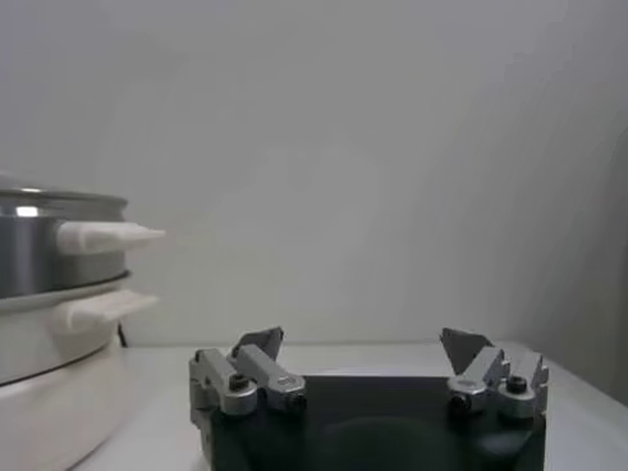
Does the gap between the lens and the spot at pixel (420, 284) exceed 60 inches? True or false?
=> False.
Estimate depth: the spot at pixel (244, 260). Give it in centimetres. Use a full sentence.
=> The estimated depth of the spot at pixel (244, 260) from the camera is 68.3 centimetres.
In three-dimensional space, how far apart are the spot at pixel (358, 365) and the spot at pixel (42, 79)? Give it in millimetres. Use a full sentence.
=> The spot at pixel (42, 79) lies at a distance from the spot at pixel (358, 365) of about 654 millimetres.
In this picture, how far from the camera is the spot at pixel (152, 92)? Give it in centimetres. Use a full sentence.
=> From where the picture was taken, the spot at pixel (152, 92) is about 67.2 centimetres away.
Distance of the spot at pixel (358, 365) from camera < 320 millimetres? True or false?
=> False.
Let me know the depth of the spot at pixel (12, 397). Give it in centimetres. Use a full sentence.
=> In camera coordinates, the spot at pixel (12, 397) has a depth of 29.9 centimetres.
